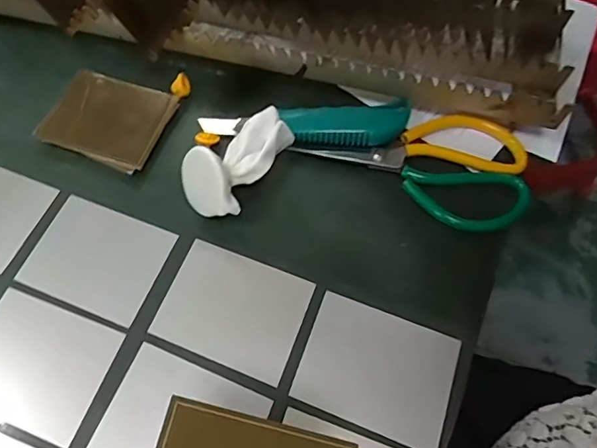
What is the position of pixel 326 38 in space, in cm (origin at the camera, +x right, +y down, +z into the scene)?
(2.3, -16.1, 43.3)

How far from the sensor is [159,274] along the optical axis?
372 mm

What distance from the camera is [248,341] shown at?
0.35 meters

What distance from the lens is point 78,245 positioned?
0.38 m

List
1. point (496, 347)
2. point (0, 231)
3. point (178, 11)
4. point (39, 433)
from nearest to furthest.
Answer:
point (39, 433) < point (0, 231) < point (178, 11) < point (496, 347)

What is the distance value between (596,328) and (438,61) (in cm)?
94.4

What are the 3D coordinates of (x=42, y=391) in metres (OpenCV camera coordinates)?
(-0.175, 0.114, 0.327)

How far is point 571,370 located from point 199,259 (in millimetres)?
1021

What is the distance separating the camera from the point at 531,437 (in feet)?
1.40

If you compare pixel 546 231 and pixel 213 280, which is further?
pixel 546 231

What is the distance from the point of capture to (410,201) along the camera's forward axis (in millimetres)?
412

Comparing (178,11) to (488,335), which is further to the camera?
(488,335)

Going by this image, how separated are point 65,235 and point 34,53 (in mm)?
203

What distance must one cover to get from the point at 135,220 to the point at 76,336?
9.8cm

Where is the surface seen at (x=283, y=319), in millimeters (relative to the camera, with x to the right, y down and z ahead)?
(-12, 70, 364)

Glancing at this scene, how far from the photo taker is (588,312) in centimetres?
115.5

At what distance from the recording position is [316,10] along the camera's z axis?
0.42 m

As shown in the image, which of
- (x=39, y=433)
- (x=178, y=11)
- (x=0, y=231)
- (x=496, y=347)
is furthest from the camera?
(x=496, y=347)

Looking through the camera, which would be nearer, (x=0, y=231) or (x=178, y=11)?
(x=0, y=231)

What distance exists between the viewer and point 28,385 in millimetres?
328

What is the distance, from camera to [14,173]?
1.302ft

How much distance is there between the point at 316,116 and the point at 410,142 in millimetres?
83

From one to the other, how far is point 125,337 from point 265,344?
99 millimetres
